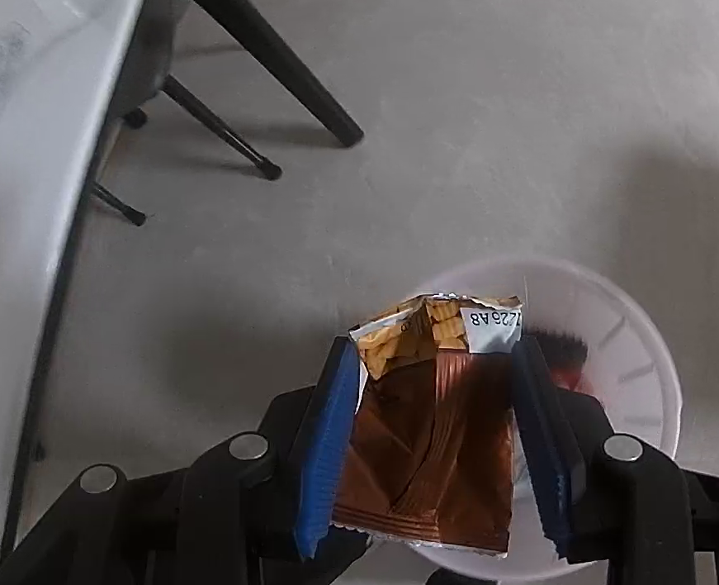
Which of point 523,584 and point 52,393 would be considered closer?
point 523,584

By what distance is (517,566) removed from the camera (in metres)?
0.327

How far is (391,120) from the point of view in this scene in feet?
3.415

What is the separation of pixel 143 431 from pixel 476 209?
88.9 cm

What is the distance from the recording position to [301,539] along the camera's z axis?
65 millimetres

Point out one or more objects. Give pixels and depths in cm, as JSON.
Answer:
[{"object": "copper-brown foil wrapper", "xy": [432, 449], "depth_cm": 10.0}, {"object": "round white bin", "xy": [647, 367], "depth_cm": 34.4}]

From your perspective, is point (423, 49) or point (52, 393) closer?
point (423, 49)

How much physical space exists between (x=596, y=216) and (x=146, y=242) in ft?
3.399

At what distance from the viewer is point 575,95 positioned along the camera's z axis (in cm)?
90.6

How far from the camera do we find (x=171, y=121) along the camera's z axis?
129.4 centimetres

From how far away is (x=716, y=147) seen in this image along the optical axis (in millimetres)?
777

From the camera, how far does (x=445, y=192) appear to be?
3.148ft

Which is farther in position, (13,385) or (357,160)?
(357,160)

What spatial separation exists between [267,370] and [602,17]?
1.052 meters

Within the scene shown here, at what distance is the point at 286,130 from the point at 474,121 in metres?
0.438

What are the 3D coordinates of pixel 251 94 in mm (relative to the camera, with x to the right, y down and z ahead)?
(-286, -490, 1205)

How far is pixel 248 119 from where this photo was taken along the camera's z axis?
1187 mm

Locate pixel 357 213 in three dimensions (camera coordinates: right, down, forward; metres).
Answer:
(-0.006, -0.158, 1.015)
